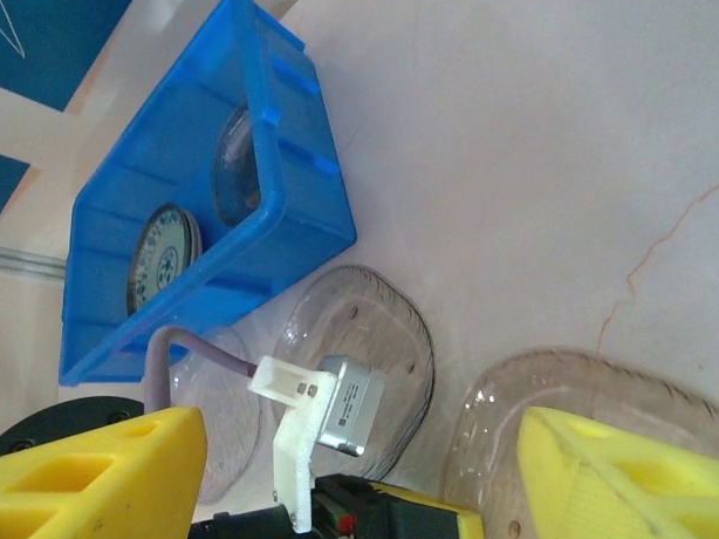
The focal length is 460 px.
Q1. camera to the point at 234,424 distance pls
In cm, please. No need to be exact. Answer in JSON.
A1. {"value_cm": 42}

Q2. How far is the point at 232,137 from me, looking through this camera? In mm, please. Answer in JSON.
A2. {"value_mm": 480}

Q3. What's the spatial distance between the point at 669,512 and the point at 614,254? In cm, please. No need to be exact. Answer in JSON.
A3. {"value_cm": 20}

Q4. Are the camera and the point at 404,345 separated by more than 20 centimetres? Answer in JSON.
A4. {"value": true}

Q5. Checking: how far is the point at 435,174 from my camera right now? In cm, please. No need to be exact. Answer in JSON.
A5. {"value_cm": 32}

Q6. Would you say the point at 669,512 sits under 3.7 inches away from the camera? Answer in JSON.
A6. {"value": true}

